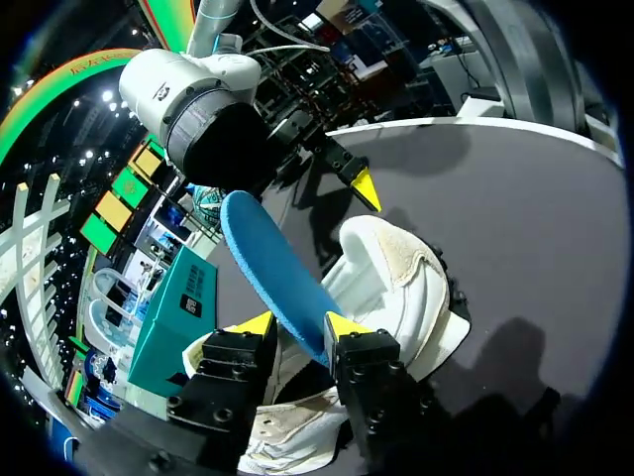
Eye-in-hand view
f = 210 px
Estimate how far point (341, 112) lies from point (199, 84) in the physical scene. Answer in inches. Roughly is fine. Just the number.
118
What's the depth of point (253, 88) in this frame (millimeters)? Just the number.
254
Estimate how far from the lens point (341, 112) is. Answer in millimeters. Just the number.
2599
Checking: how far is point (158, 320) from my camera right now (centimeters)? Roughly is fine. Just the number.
29
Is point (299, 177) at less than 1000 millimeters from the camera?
yes
